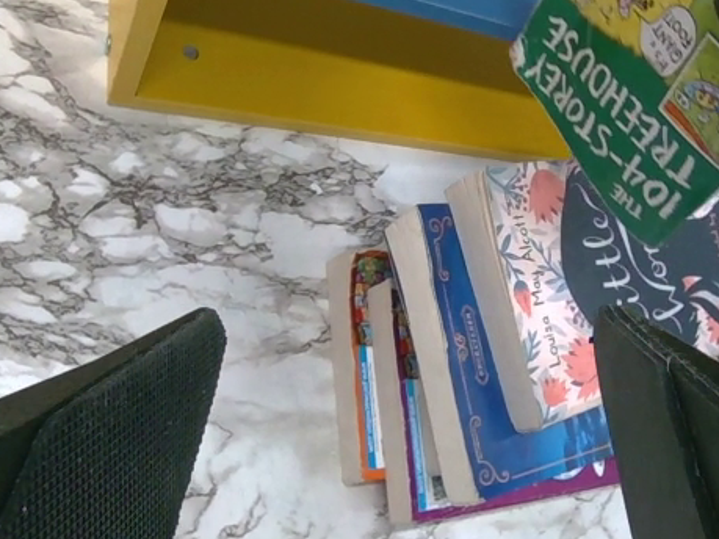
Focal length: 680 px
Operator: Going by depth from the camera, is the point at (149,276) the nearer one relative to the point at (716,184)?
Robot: no
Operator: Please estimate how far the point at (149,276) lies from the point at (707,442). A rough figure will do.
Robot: About 33 cm.
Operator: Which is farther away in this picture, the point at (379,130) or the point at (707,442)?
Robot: The more distant is the point at (379,130).
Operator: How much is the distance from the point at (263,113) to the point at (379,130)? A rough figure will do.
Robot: My estimate is 8 cm.
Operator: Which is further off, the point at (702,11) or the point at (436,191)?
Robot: The point at (436,191) is farther.
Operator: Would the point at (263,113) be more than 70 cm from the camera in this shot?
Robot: no
